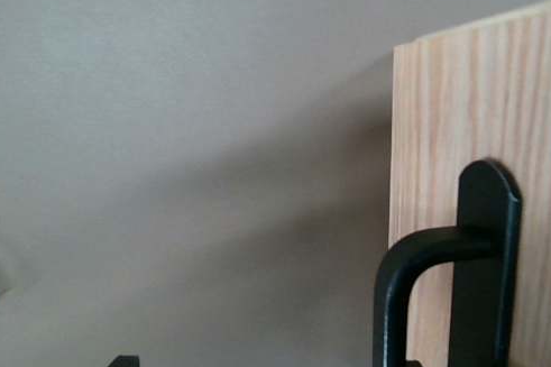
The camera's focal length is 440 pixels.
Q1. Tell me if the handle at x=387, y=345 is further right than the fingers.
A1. yes

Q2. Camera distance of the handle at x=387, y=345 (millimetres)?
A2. 139mm

